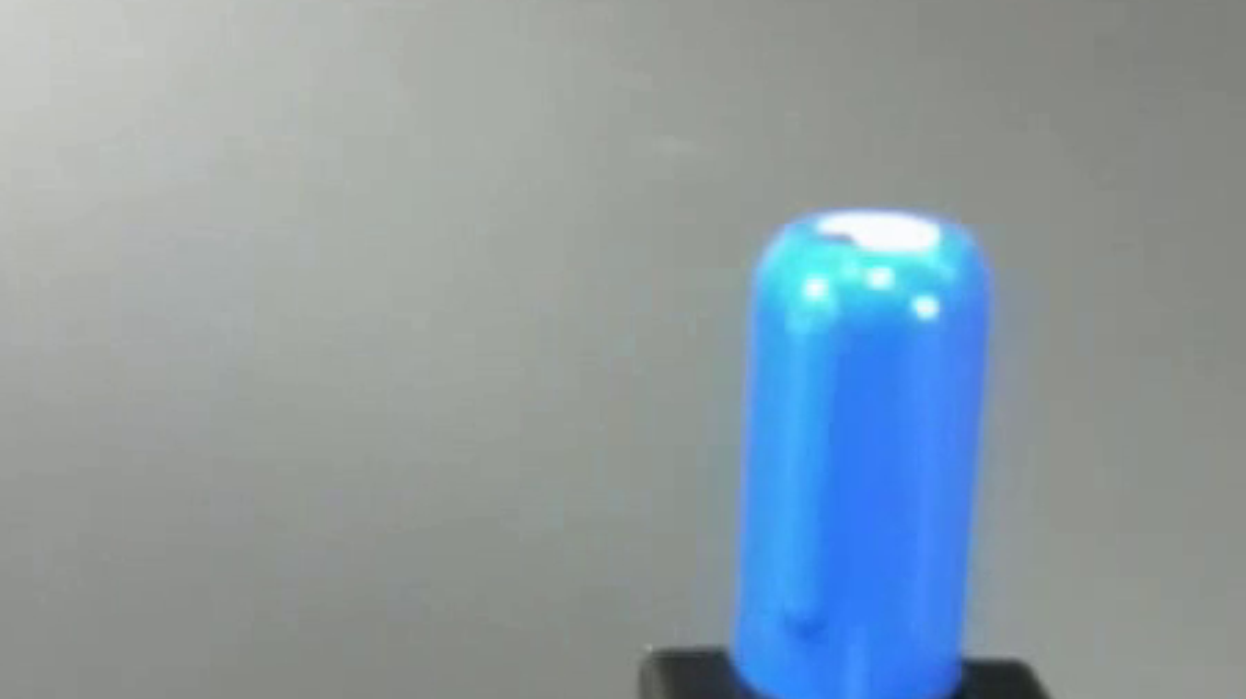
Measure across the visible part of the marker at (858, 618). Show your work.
True size ≈ 1.8 cm
Opposite edges: (735, 611), (962, 625)
Apparent size = √((962 − 735)² + (625 − 611)²) = 227 px
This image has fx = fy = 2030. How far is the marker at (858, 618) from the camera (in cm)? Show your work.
Depth = focal length × true size / apparent size = 2030 × 1.8 / 227 = 16.1 cm
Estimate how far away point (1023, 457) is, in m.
0.36
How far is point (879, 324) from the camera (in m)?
0.15
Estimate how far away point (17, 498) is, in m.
0.36
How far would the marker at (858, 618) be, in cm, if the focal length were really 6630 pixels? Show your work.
Depth = focal length × true size / apparent size = 6630 × 1.8 / 227 = 52.6 cm
